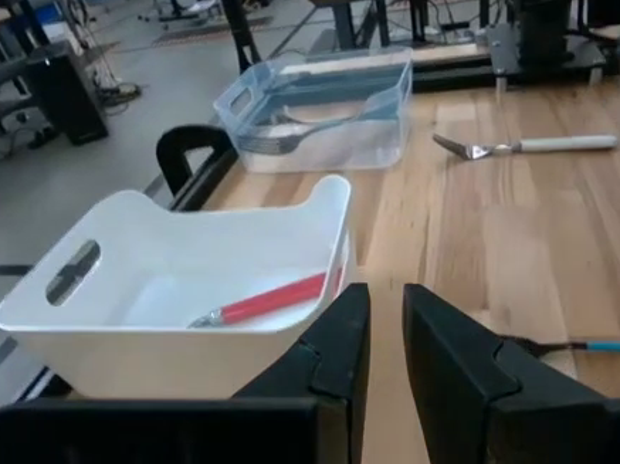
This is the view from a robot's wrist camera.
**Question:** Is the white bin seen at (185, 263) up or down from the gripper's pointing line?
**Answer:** down

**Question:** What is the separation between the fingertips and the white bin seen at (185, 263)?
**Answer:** 30.3 centimeters

